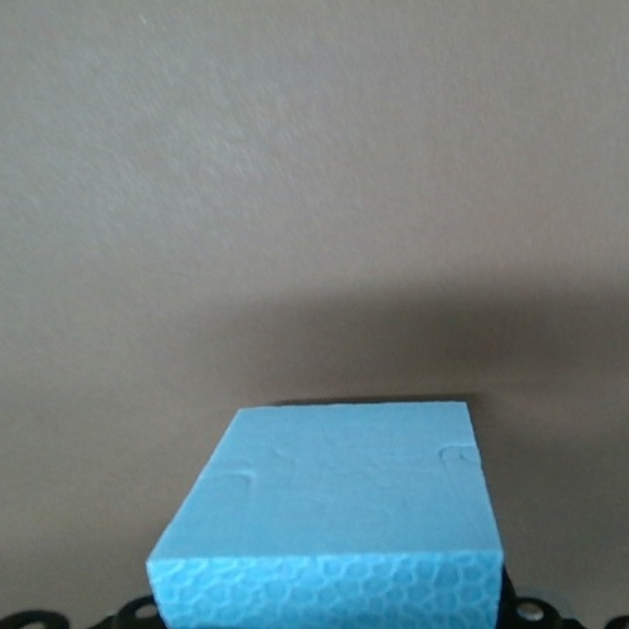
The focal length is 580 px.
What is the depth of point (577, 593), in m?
0.187
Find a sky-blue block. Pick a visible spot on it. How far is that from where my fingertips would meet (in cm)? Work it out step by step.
Where the fingertips would meet: at (356, 554), depth ~ 16.4 cm
Sky-blue block: at (330, 546), depth ~ 10.4 cm
Ahead = object depth - fingertip depth = 10.4 - 16.4 = -6.0 cm
Right of the fingertips ~ -0.1 cm
Down from the fingertips ~ -2.4 cm
Total distance = sqrt(ahead**2 + right**2 + down**2) = sqrt((-6.0)**2 + (-0.1)**2 + (-2.4)**2) = 6.5 cm
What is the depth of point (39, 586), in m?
0.175
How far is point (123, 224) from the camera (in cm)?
15.6
